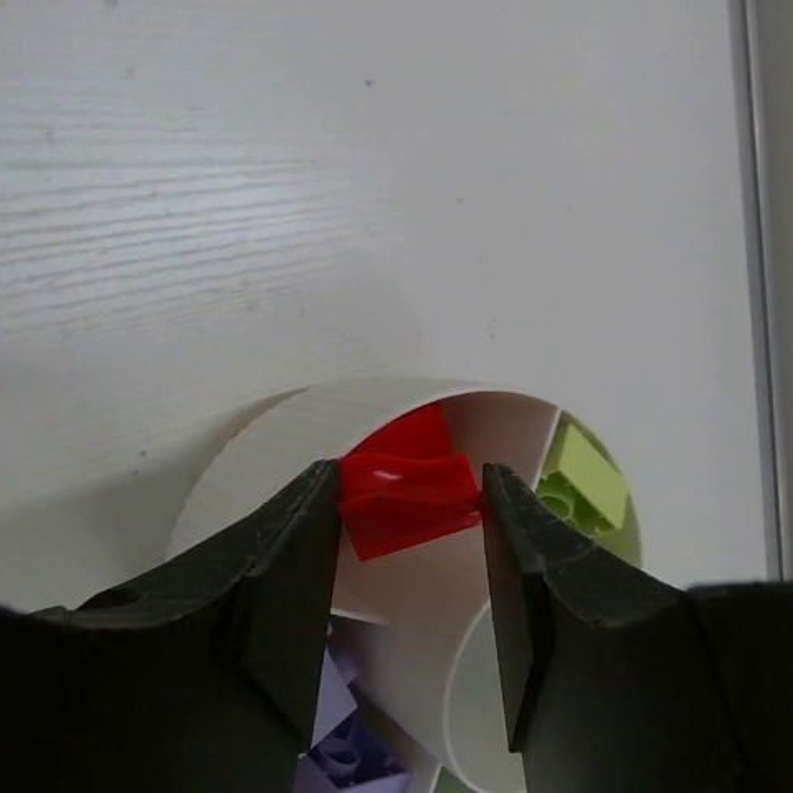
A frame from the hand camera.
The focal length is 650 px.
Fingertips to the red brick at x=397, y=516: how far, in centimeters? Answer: 1.1 centimeters
